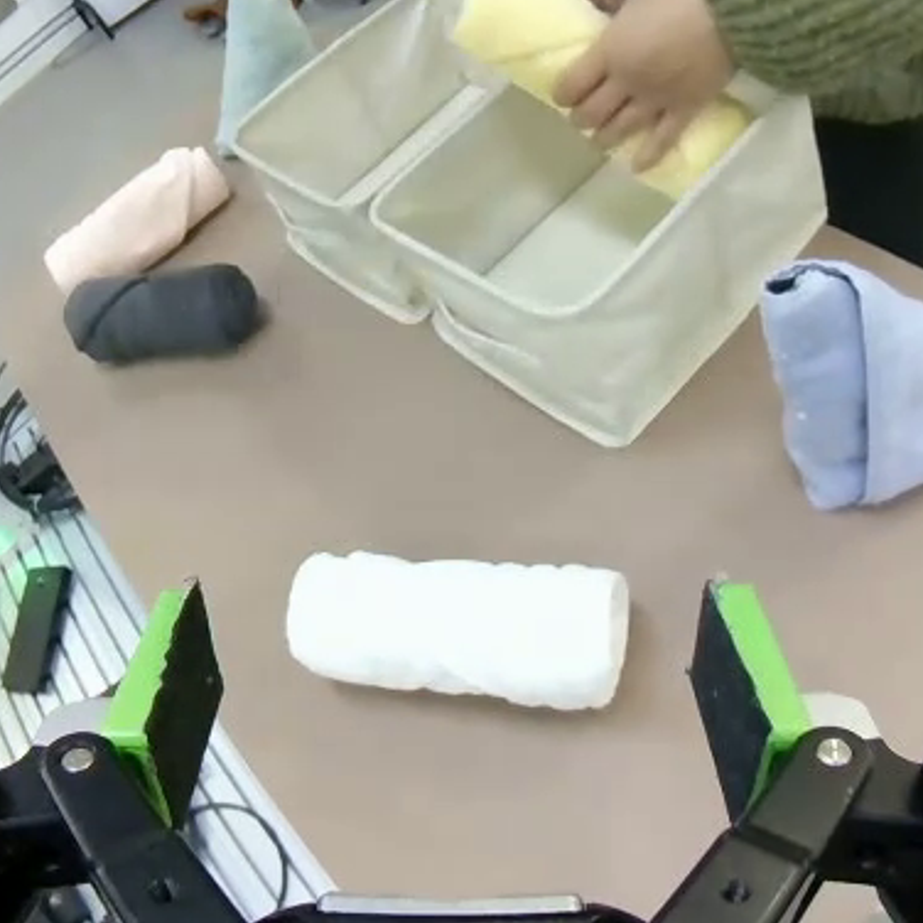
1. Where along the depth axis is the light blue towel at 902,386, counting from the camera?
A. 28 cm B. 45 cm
B
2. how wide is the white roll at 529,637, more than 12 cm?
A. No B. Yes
A
